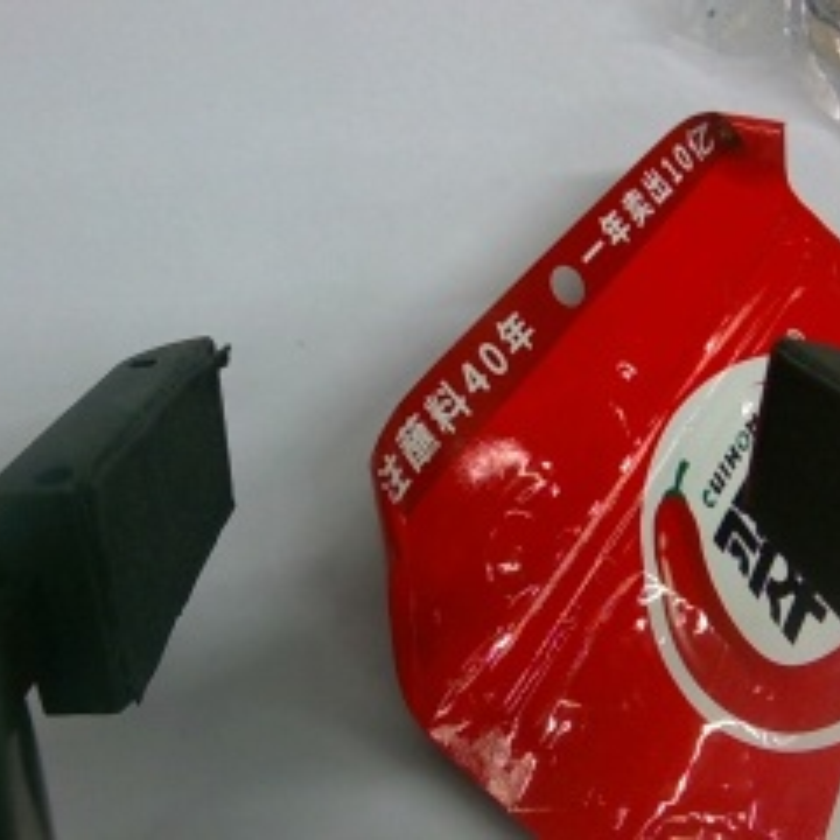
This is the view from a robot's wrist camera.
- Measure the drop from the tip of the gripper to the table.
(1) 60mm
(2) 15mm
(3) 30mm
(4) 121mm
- (3) 30mm
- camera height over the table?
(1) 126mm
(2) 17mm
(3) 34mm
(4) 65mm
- (1) 126mm
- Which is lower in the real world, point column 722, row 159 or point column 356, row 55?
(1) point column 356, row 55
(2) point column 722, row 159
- (1) point column 356, row 55
